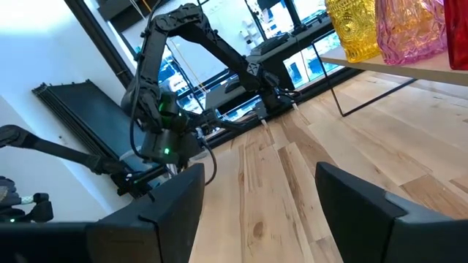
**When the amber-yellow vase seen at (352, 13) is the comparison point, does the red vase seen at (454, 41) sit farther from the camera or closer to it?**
closer

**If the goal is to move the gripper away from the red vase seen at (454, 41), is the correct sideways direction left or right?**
left

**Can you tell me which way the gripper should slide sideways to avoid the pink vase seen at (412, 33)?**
left

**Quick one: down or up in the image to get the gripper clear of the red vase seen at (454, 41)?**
down

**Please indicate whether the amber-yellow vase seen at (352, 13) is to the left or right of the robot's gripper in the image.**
right

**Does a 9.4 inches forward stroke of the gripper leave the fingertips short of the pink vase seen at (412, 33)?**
nope

